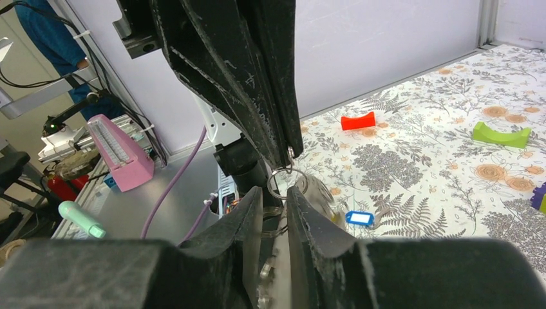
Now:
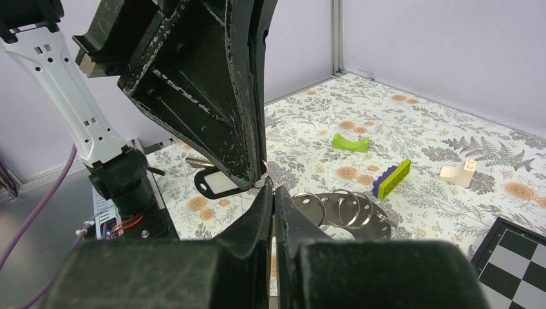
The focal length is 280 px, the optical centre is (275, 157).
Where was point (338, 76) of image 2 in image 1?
[487, 49]
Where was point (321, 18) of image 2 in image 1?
out of view
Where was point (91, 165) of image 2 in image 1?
[214, 146]
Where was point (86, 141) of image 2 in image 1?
[212, 125]
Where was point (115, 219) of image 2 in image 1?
[234, 194]
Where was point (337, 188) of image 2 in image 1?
[474, 190]
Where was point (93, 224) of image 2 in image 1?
[217, 197]
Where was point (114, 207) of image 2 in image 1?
[233, 183]
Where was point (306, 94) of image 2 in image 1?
[439, 74]
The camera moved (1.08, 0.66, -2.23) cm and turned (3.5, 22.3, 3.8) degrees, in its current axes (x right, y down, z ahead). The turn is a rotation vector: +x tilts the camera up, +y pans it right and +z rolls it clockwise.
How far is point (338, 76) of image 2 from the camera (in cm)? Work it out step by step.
Match in image 1: (487, 49)
Lens distortion: small
With the camera's turn undone = (487, 49) rotated by (-3.5, -22.3, -3.8) degrees = (342, 77)
Parallax in x = 342 - 338 = 4 px, too small to triangulate
Depth: about 98.6 cm
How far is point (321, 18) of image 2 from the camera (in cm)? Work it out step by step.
Match in image 1: out of view, so can't triangulate
Depth: about 92.2 cm
